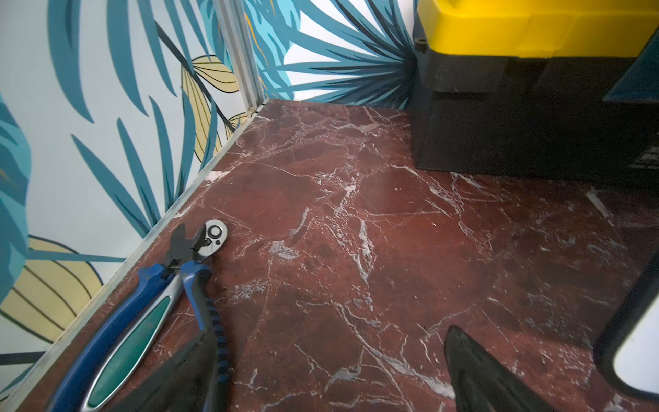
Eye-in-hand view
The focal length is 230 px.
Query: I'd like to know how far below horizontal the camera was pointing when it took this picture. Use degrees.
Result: 49°
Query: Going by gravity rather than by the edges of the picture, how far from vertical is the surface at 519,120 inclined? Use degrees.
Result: 5°
